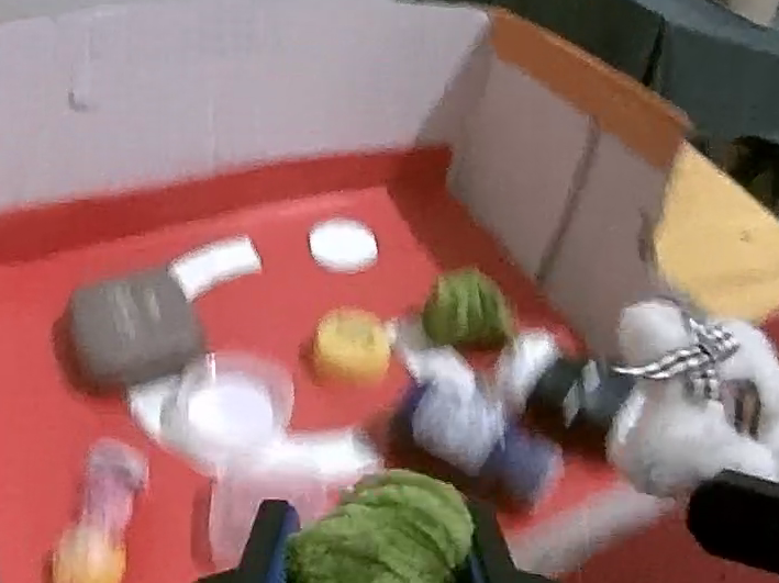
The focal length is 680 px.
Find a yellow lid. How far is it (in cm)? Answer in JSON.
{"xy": [352, 339], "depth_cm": 26.0}
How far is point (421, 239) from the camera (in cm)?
33.4
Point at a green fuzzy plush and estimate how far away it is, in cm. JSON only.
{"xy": [376, 572], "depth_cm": 10.0}
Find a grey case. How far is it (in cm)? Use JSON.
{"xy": [134, 331], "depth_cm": 23.4}
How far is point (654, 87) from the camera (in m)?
0.842
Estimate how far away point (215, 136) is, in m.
0.288
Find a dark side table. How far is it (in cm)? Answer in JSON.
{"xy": [702, 27], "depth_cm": 82.6}
